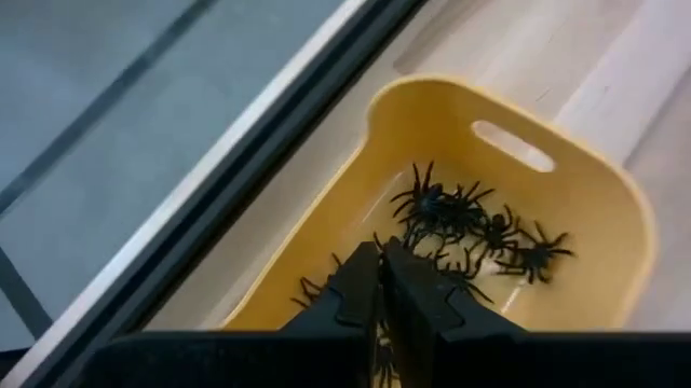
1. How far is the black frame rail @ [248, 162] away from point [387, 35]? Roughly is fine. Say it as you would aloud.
Eleven centimetres.
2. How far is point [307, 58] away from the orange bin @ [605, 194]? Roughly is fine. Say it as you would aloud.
Fifteen centimetres.
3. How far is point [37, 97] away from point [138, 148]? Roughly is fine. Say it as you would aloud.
Forty-two centimetres.
